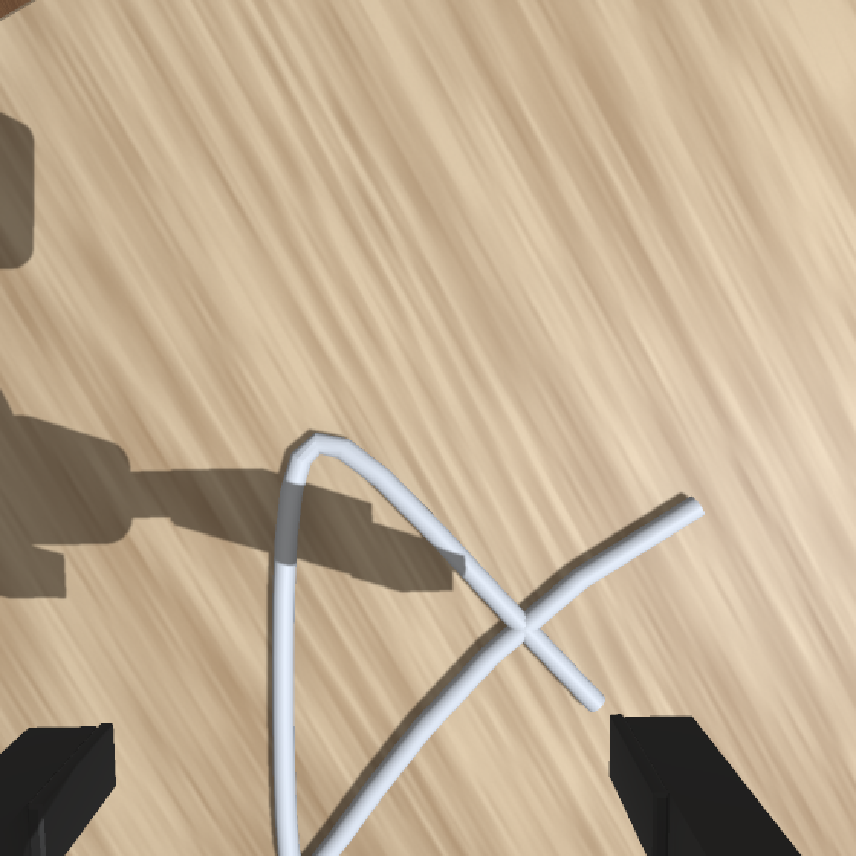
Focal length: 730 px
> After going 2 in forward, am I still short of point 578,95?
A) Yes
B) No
A
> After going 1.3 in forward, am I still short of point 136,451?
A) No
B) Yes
B
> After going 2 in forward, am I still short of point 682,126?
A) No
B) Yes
B
